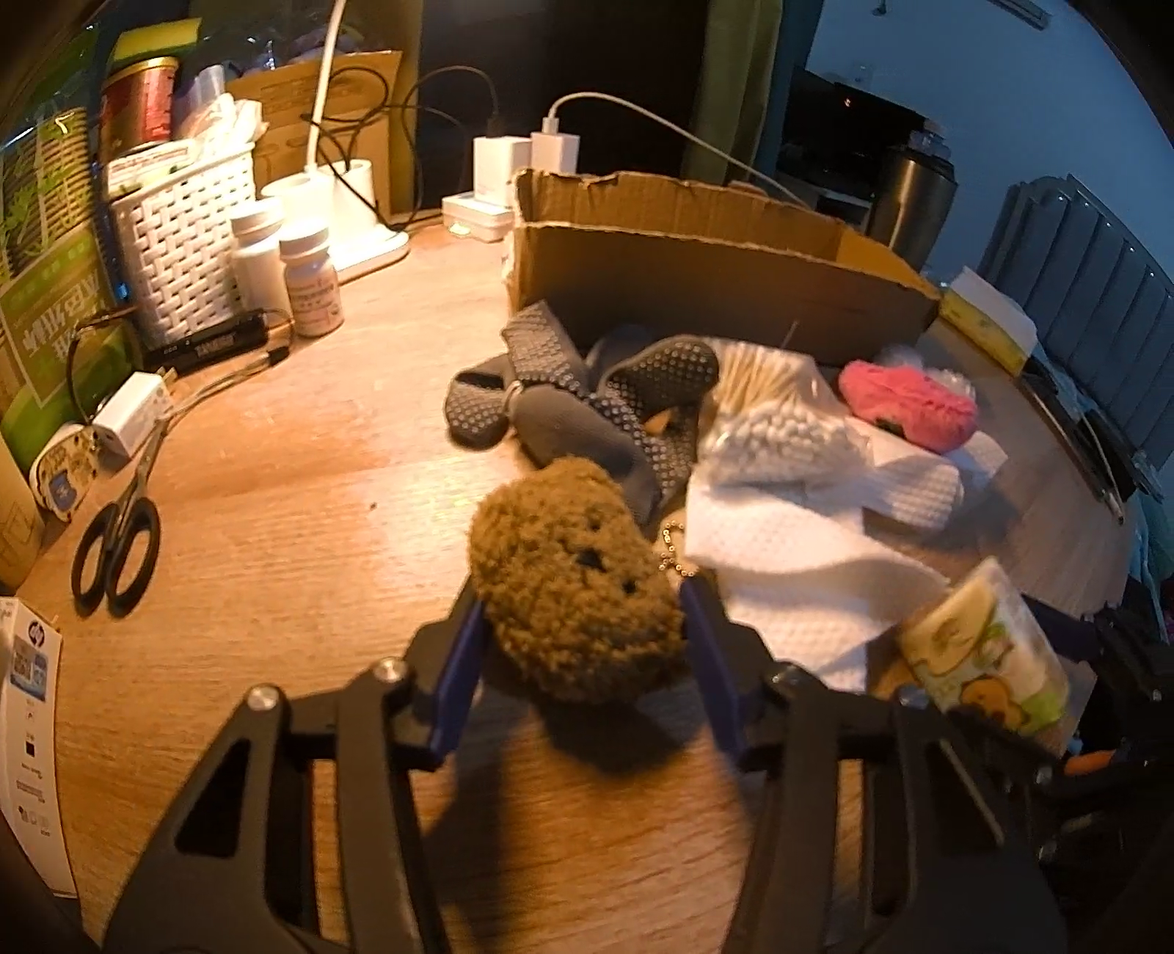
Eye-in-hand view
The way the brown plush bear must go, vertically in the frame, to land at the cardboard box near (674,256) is up.
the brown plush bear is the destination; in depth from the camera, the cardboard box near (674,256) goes closer
